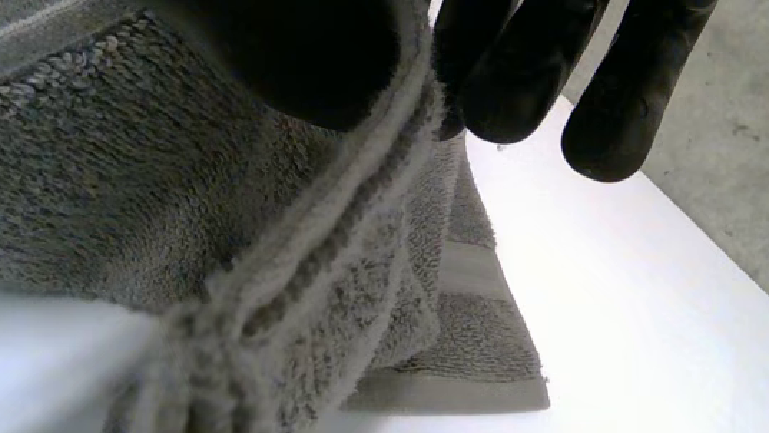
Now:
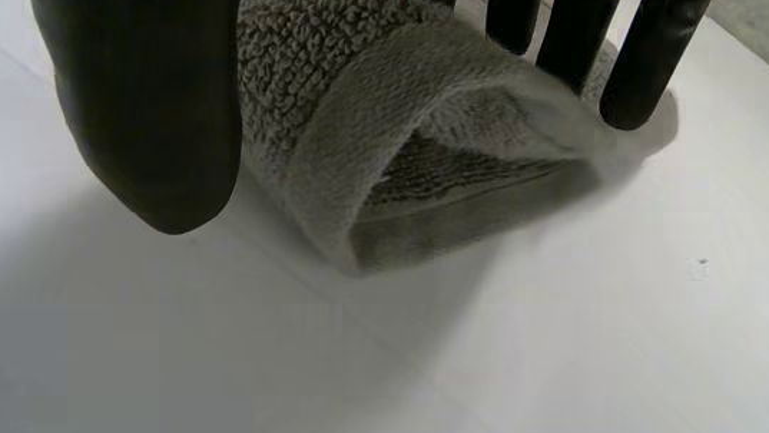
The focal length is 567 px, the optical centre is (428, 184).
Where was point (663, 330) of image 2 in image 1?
out of view
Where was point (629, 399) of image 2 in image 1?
out of view
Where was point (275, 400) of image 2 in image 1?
out of view
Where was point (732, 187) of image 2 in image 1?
[673, 409]
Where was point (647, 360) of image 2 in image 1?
out of view
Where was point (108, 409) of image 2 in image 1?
out of view
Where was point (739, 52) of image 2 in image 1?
[715, 259]
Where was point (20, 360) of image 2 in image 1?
out of view
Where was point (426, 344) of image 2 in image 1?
out of view
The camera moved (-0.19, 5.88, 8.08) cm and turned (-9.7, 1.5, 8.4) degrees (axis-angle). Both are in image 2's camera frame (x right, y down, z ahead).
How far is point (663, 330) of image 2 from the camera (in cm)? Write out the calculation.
Same point in image 1: out of view, so can't triangulate
Depth: about 20.0 cm
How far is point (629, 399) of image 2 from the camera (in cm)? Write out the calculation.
Same point in image 1: out of view, so can't triangulate
Depth: about 17.0 cm
